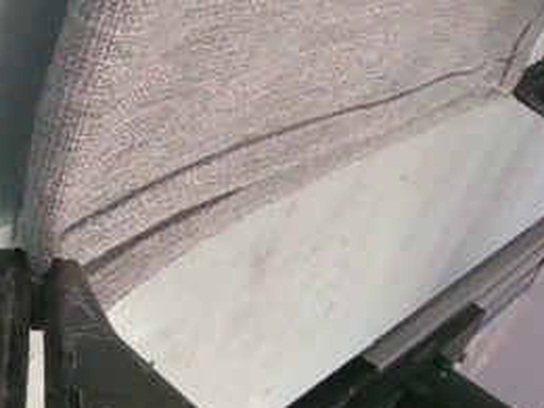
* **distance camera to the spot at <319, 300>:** 0.346 m
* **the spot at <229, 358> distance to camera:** 0.296 m
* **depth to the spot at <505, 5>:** 0.307 m
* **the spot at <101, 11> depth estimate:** 0.130 m
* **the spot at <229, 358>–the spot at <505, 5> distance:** 0.142 m
